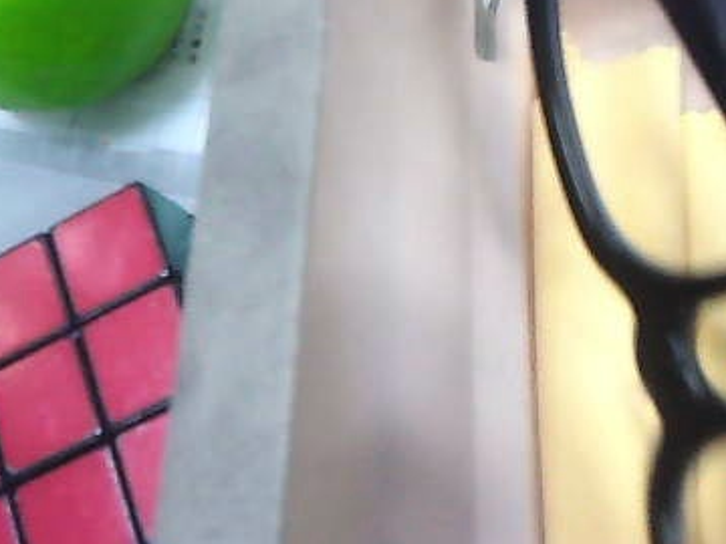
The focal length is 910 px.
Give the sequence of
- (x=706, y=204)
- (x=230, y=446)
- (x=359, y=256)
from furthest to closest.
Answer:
(x=706, y=204) > (x=359, y=256) > (x=230, y=446)

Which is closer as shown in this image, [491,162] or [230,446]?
[230,446]

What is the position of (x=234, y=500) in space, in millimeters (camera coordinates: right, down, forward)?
(-12, 21, 85)

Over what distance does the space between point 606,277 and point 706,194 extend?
0.023 meters

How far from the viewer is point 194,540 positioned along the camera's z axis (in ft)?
0.281

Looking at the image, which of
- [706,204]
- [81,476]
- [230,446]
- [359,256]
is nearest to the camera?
[230,446]

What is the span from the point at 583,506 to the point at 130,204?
0.087 metres

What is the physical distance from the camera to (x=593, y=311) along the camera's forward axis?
158 millimetres

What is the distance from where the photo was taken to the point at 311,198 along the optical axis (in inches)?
3.77

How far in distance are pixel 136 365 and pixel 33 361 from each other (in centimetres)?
1.9

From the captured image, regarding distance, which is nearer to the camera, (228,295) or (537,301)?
(228,295)

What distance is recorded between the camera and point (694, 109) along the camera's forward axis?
6.49 inches

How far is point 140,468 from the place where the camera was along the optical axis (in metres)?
0.134

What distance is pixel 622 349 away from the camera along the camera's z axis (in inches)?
6.12

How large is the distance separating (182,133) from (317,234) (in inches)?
4.52

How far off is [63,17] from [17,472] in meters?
0.089

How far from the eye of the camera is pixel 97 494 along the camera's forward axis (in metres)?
0.135

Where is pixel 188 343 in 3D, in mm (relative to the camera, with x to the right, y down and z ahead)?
(-18, 8, 95)

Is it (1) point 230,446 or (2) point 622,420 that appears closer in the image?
(1) point 230,446

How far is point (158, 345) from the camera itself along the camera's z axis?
138 millimetres

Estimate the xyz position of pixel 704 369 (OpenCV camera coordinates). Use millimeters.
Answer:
(55, 16, 153)

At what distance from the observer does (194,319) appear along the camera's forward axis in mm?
96

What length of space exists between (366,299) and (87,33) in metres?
0.100
